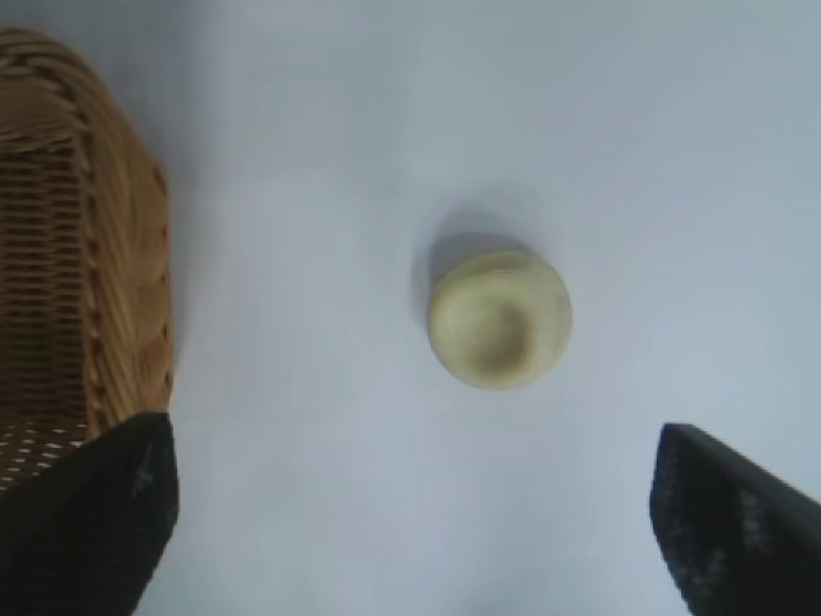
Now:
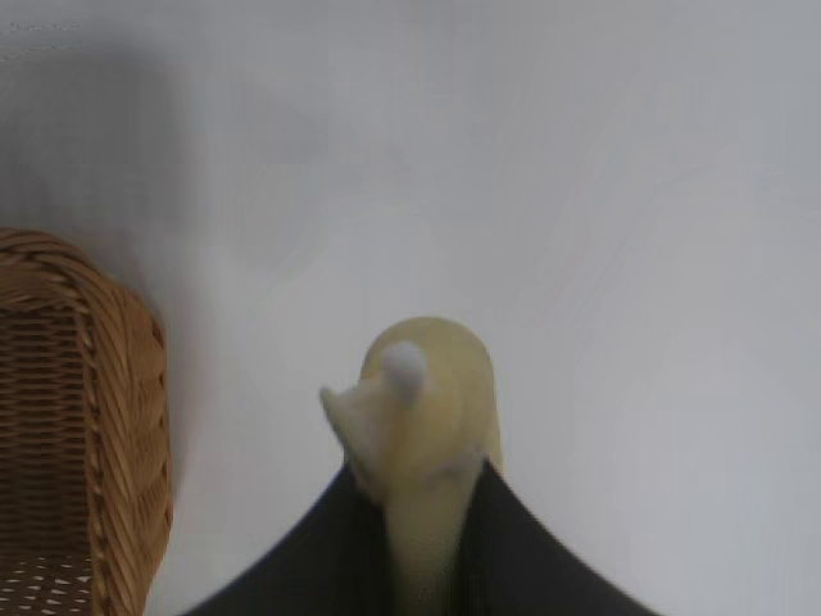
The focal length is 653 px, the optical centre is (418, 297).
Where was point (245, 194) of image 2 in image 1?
[262, 32]
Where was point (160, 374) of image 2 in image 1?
[163, 227]
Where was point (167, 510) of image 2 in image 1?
[167, 374]
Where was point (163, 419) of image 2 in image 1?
[165, 279]
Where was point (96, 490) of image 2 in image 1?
[93, 334]
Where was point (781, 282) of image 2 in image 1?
out of view
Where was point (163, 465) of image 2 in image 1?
[164, 327]
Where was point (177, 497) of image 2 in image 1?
[178, 366]
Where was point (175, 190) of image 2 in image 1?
[182, 23]
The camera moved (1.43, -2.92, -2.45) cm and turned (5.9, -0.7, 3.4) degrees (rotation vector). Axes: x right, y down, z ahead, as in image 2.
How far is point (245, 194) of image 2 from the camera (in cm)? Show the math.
Match in image 1: (262, 32)
Lens distortion: small
Without the rotation = (262, 32) rotated by (-5.9, 0.7, -3.4) degrees = (263, 117)
Disparity in y = 117 - 194 = -77 px
Pixels from centre = 117 - 297 = -180 px
Depth = (focal length × move down - pixels from centre × move ahead) / disparity = (653 × (-2.92) - (-180) × (-2.45)) / (-77) = (-1906.76 - 441) / (-77) = -2347.76 / (-77) = 30.5 cm
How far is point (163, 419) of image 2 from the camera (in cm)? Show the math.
Match in image 1: (165, 279)
Lens distortion: small
Without the rotation = (165, 279) rotated by (-5.9, 0.7, -3.4) degrees = (175, 361)
Disparity in y = 361 - 419 = -58 px
Pixels from centre = 361 - 297 = 64 px
Depth = (focal length × move down - pixels from centre × move ahead) / disparity = (653 × (-2.92) - 64 × (-2.45)) / (-58) = (-1906.76 - (-156.8)) / (-58) = -1749.96 / (-58) = 30.2 cm
